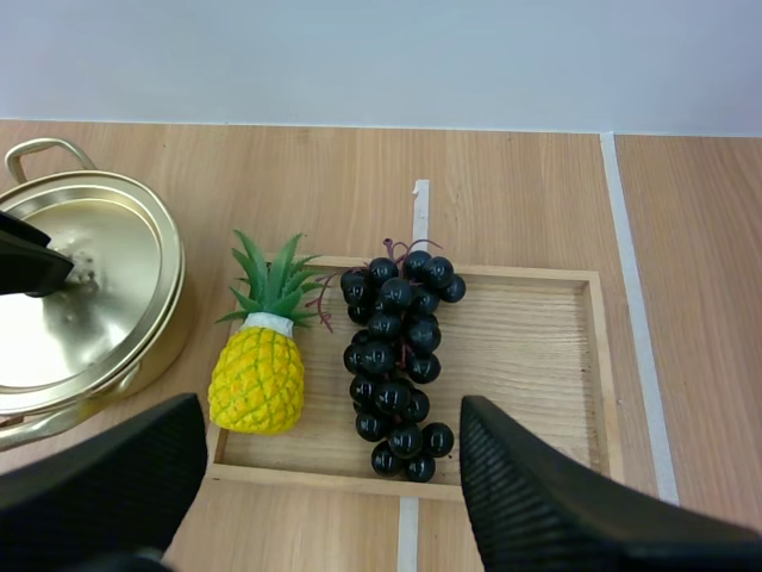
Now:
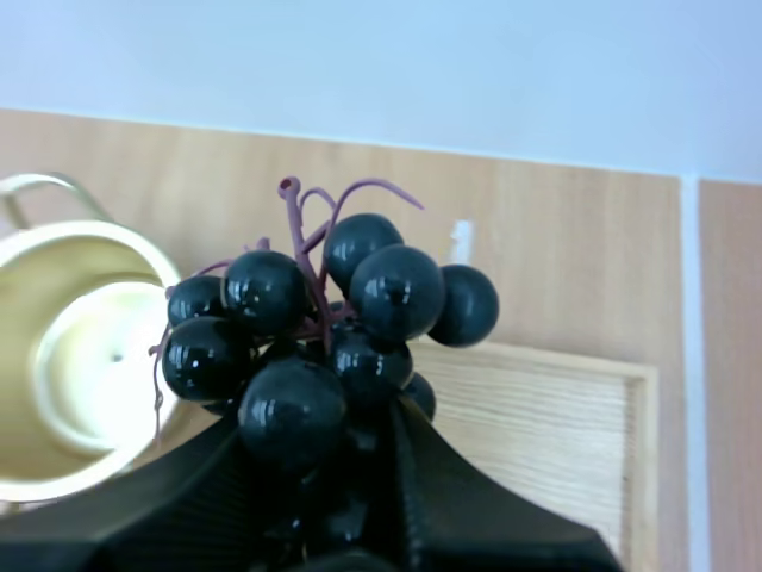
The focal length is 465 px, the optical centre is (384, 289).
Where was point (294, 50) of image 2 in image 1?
[269, 33]
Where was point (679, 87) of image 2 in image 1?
[578, 43]
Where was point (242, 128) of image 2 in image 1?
[222, 120]
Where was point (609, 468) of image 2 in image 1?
[569, 363]
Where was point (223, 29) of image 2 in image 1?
[209, 15]
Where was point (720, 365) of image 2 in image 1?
[652, 273]
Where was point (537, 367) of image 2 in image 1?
[497, 285]
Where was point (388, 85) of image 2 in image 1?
[348, 61]
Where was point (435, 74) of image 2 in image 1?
[386, 47]
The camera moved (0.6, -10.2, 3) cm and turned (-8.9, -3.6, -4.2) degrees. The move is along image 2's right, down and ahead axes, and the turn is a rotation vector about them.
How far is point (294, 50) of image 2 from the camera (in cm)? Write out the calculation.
Same point in image 1: (269, 33)
Lens distortion: small
Without the rotation = (269, 33) rotated by (8.9, 3.6, 4.2) degrees = (312, -74)
Shift in y = -74 - 50 = -124 px
Pixels from centre = -74 - 289 = -363 px
Depth = (focal length * move down - pixels from centre * move ahead) / shift = (465 * (-10.2) - (-363) * 3) / (-124) = (-4743 - (-1089)) / (-124) = -3654 / (-124) = 29.5 cm
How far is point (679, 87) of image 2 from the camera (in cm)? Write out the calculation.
Same point in image 1: (578, 43)
Lens distortion: small
Without the rotation = (578, 43) rotated by (8.9, 3.6, 4.2) degrees = (659, -50)
Shift in y = -50 - 87 = -137 px
Pixels from centre = -50 - 289 = -339 px
Depth = (focal length * move down - pixels from centre * move ahead) / shift = (465 * (-10.2) - (-339) * 3) / (-137) = (-4743 - (-1017)) / (-137) = -3726 / (-137) = 27.2 cm
